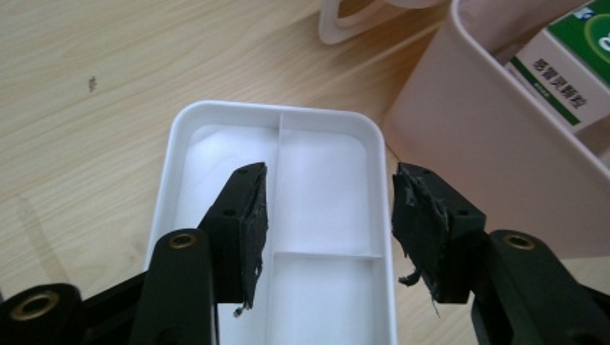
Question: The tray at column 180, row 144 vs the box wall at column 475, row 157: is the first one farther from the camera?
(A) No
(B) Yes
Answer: (B) Yes

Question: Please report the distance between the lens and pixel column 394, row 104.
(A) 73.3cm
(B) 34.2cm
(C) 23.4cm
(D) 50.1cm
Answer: (C) 23.4cm

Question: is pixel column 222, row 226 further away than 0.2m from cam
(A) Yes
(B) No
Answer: (B) No

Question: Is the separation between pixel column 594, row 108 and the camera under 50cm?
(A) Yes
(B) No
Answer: (A) Yes

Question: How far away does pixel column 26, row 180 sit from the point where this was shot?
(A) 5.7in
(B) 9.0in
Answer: (B) 9.0in

